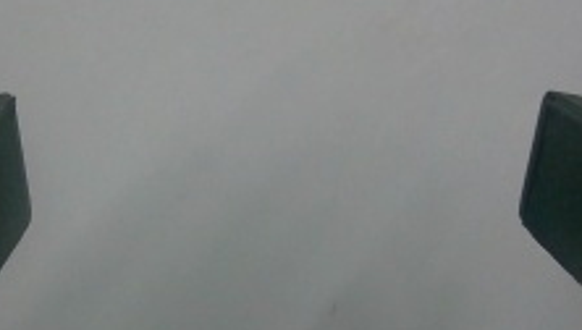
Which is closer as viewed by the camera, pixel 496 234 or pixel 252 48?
pixel 496 234

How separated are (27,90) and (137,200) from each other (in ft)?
0.25

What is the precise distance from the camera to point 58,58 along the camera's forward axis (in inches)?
8.75

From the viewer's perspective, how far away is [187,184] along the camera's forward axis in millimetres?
184

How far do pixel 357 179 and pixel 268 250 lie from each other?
1.41 inches

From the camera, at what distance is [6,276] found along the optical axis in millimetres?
170

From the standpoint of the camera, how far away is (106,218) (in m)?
0.18

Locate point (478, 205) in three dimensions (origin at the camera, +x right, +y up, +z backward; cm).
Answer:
(5.4, -1.2, -17.2)

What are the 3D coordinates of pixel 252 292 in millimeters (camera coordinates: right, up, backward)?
(-11, -36, -162)

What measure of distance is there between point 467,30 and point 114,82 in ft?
0.44

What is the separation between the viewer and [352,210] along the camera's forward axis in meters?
0.17

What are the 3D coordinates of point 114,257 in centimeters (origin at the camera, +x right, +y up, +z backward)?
(-5.4, -2.9, -17.1)

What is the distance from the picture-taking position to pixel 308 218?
0.570ft

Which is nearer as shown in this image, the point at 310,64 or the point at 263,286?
the point at 263,286

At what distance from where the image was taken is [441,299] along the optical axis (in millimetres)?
157

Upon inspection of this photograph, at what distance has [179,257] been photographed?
170mm

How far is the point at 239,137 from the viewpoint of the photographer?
0.631 feet

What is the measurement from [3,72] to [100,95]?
0.160ft

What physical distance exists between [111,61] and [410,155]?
12.0 cm

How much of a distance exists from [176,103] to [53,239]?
6.4cm
